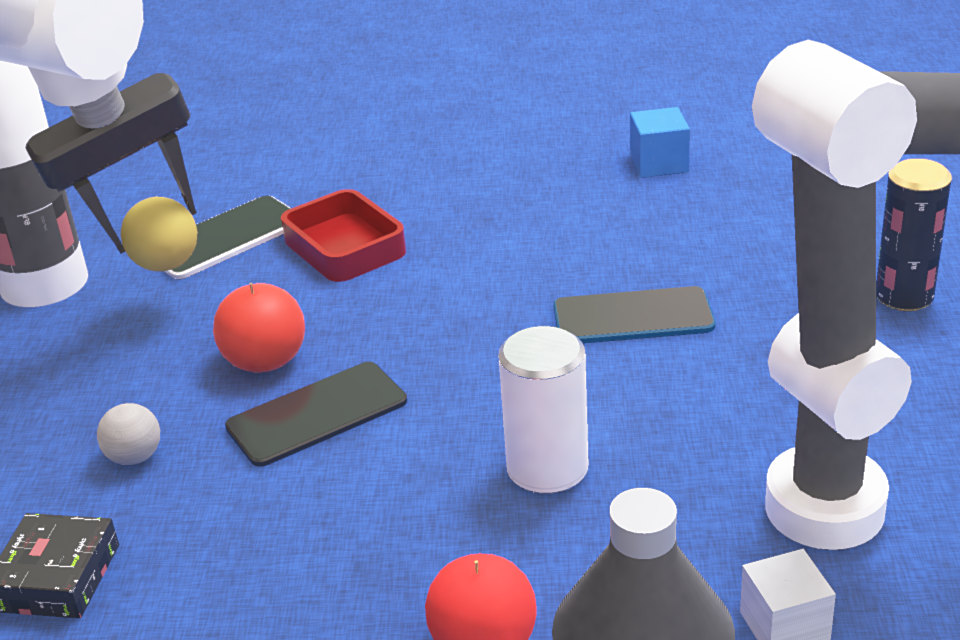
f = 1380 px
Give me the direct distance from the phone at pixel (314, 413) to the tray at pixel (343, 235).
Answer:
I get 0.30 meters.
Compute the norm of the vector from the ball at pixel (158, 234) to the surface at (105, 159).
Answer:
0.10 meters or so.
Please report the distance between the lens and the ball at pixel (158, 234).
Answer:
I'd say 1.27 meters.
